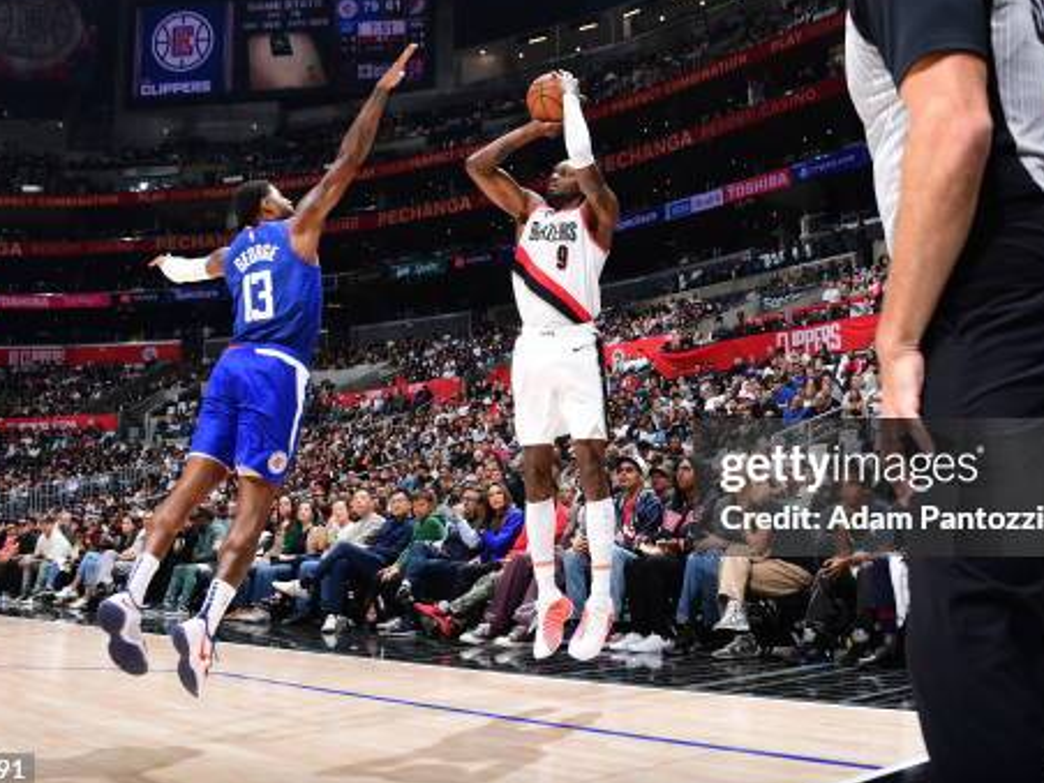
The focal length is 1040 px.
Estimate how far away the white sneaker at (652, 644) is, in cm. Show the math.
Edge pixels: (628, 644), (673, 644)
Actual span across the view ≈ 27.8 cm
Span in the image = 673 − 628 = 45 px
Distance = focal length × actual span ÷ span in the image = 1040 × 27.8 ÷ 45 = 642.5 cm
